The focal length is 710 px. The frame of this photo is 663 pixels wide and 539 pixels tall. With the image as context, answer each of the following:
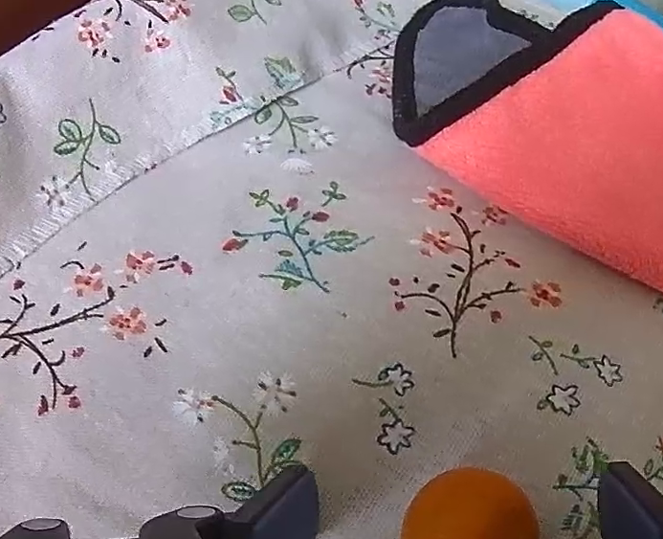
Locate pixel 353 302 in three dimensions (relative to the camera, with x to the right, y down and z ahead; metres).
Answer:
(0.006, 0.009, 0.199)

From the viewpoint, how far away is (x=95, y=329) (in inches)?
7.49

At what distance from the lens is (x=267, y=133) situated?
0.794 ft

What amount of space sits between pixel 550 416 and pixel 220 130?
0.144 metres

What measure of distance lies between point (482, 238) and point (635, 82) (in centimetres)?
7.9

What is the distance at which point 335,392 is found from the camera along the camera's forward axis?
0.182m

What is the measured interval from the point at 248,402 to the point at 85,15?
0.135 m

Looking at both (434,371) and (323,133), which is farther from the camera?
(323,133)

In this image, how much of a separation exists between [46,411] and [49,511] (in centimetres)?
2.7

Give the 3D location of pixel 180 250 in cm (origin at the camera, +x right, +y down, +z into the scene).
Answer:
(-4.5, -0.6, 20.8)

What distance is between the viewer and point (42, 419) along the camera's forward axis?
17.4 centimetres

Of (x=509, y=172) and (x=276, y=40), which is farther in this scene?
(x=276, y=40)

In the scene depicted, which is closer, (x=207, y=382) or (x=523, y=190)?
(x=207, y=382)

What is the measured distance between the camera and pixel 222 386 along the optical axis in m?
0.182

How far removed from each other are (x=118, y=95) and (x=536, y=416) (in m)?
0.163

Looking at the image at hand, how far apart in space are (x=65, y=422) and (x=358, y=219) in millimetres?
105

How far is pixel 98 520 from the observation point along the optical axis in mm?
159

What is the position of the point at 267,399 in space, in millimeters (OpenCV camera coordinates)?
(-17, 33, 180)

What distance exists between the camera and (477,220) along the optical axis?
0.732ft

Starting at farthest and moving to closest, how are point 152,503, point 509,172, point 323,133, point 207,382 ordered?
1. point 323,133
2. point 509,172
3. point 207,382
4. point 152,503

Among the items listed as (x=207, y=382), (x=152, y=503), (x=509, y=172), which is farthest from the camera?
(x=509, y=172)

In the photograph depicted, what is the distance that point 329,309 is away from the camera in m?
0.197

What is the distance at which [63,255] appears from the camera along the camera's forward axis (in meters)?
0.206
